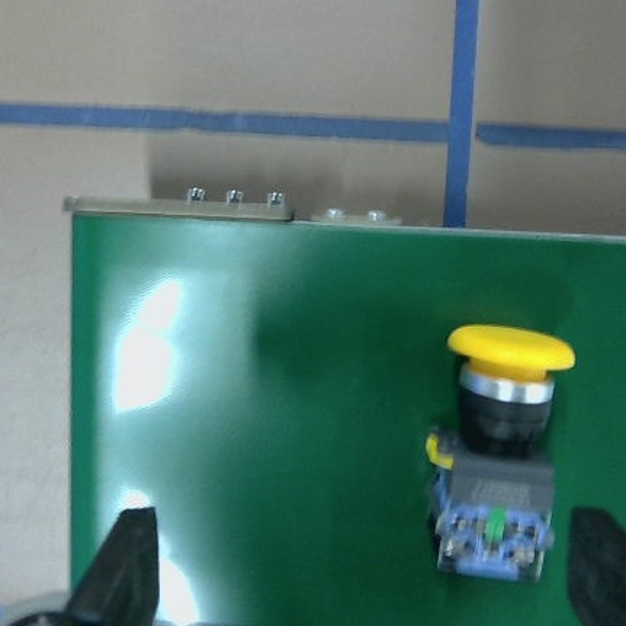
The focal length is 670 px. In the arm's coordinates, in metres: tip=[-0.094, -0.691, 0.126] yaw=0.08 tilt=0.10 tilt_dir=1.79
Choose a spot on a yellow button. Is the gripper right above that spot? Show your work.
Yellow button: at (498, 350)
Going straight down, the gripper lands at: (357, 436)
Offset right in the image ≈ 0.049 m
Offset up in the image ≈ 0.031 m
Image right, in the arm's axes = (cos(yaw), sin(yaw)) = (cos(0.08), sin(0.08)) = (0.997, 0.080)
Image up, in the arm's axes = (-sin(yaw), cos(yaw)) = (-0.080, 0.997)
Move = offset right · image right + offset up · image up = 0.049 · (0.997, 0.080) + 0.031 · (-0.080, 0.997) = (0.046, 0.035) m
Target = tip + move = (-0.094, -0.691) + (0.046, 0.035) = (-0.048, -0.656) m
Distance to move = √(0.046² + 0.035²) = 0.058 m
Lined up (within 0.02 m)? 0.058 ≥ 0.02, so no
